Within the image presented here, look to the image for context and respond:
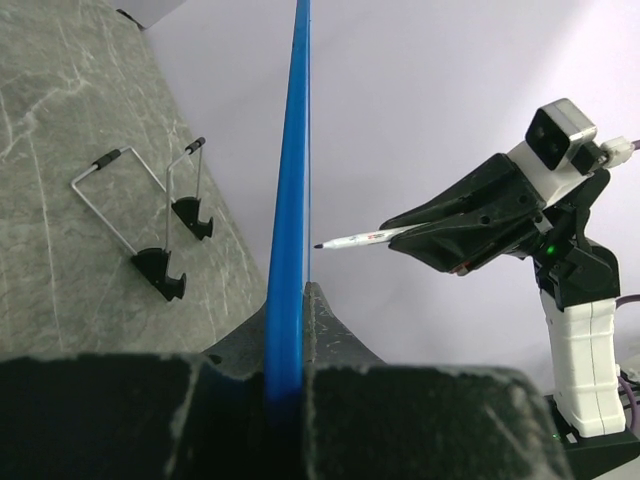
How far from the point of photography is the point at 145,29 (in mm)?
789

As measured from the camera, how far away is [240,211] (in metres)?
0.794

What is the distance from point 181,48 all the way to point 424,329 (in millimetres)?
746

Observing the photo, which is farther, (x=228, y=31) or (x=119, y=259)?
(x=228, y=31)

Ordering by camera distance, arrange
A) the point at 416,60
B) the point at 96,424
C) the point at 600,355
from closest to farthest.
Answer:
the point at 96,424 < the point at 600,355 < the point at 416,60

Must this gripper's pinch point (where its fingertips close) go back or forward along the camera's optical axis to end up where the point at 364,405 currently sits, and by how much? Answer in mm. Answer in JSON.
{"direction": "back", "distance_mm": 117}

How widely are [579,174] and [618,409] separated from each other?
1.014 feet

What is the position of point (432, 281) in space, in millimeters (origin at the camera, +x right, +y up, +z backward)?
(223, -77, -768)

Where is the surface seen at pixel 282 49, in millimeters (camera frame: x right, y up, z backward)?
(-70, 371, -749)

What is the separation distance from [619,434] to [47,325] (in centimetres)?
60.2

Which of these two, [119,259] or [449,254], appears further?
[119,259]

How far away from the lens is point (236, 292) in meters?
0.649

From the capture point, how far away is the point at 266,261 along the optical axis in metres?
0.798

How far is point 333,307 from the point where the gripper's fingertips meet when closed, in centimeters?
66.5

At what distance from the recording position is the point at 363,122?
74.5 cm

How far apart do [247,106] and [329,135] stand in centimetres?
17.4

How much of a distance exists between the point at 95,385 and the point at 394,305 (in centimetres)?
78.0

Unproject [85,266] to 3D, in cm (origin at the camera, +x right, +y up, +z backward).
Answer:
(-23.2, -2.4, -38.5)

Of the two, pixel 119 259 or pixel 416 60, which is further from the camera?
pixel 416 60

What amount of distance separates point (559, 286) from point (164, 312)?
437mm

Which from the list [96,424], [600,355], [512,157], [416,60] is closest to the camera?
[96,424]

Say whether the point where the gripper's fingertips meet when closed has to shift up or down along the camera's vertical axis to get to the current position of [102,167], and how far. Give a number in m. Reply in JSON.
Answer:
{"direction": "up", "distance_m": 0.108}

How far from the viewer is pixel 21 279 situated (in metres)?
0.318

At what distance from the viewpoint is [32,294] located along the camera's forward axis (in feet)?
1.056

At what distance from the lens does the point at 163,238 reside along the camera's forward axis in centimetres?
52.6

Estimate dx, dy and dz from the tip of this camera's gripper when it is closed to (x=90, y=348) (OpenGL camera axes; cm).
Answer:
(-20.0, -7.8, -20.0)

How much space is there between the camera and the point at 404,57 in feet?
2.361
